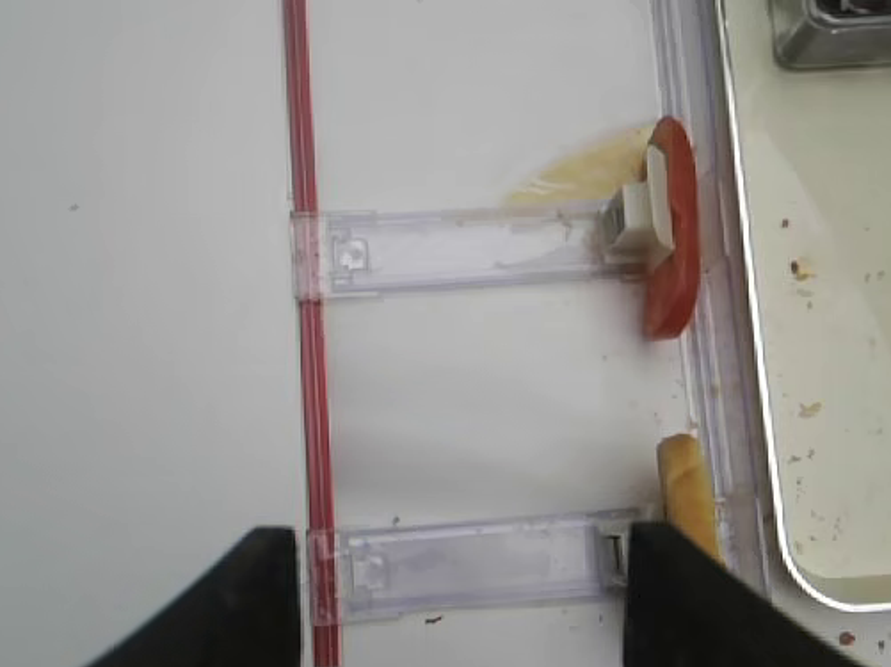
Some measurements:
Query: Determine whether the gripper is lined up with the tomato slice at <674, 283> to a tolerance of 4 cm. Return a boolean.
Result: false
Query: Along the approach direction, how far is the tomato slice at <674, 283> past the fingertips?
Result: Around 22.1 cm forward.
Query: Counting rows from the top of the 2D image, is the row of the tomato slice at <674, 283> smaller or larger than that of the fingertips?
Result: The row number is smaller for the tomato slice at <674, 283>.
